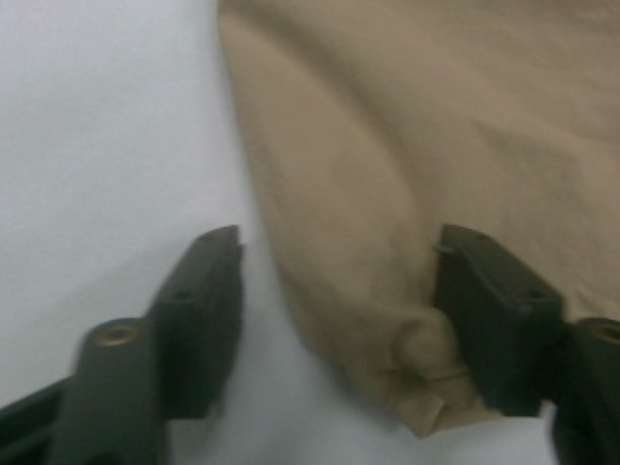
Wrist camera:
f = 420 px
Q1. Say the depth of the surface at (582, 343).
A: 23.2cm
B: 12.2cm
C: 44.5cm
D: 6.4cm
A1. D

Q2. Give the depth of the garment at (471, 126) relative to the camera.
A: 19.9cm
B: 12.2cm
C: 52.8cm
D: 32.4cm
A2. B

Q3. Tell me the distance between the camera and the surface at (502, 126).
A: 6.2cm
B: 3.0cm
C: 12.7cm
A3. C

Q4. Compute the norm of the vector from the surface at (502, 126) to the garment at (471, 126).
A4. 1.2cm

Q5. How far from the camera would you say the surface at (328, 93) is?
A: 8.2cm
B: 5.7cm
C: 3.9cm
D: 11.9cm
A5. D

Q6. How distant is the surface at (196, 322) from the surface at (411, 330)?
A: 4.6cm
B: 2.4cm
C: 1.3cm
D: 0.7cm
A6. A

